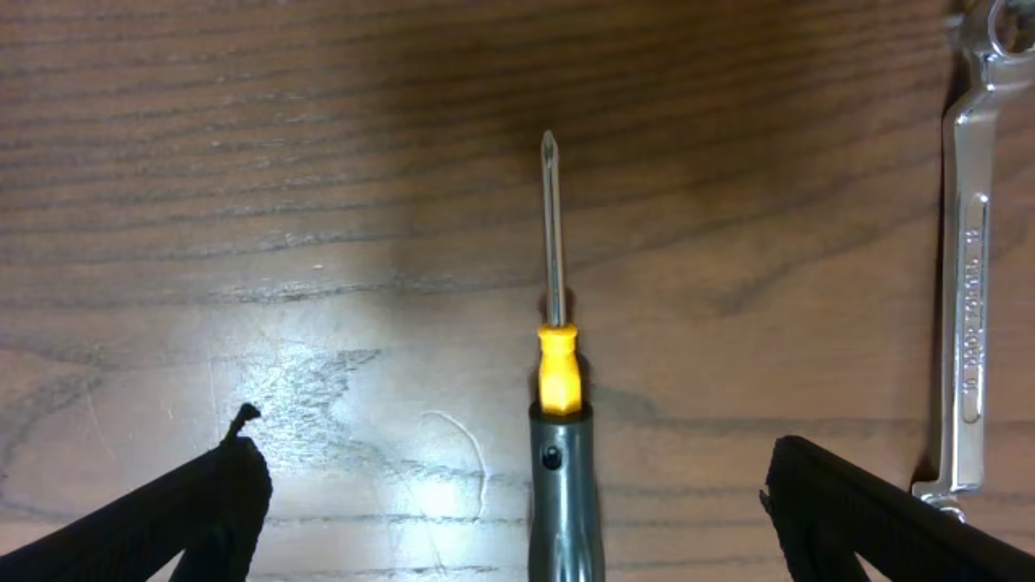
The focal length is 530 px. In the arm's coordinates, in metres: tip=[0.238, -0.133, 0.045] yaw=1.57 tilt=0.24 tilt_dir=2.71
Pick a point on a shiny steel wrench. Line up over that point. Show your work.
Shiny steel wrench: at (996, 26)
Where the gripper would land: (492, 368)
Offset right in the image ≈ 0.125 m
Offset up in the image ≈ 0.092 m
Image right, in the arm's axes = (cos(yaw), sin(yaw)) = (cos(1.57), sin(1.57)) = (0.001, 1.000)
Image up, in the arm's axes = (-sin(yaw), cos(yaw)) = (-1.000, 0.001)
Move = offset right · image right + offset up · image up = 0.125 · (0.001, 1.000) + 0.092 · (-1.000, 0.001) = (-0.092, 0.125) m
Target = tip + move = (0.238, -0.133) + (-0.092, 0.125) = (0.146, -0.008) m
Length of the move = √((-0.092)² + 0.125²) = 0.155 m
Lined up before moving (within 0.02 m)? 0.155 ≥ 0.02, so no
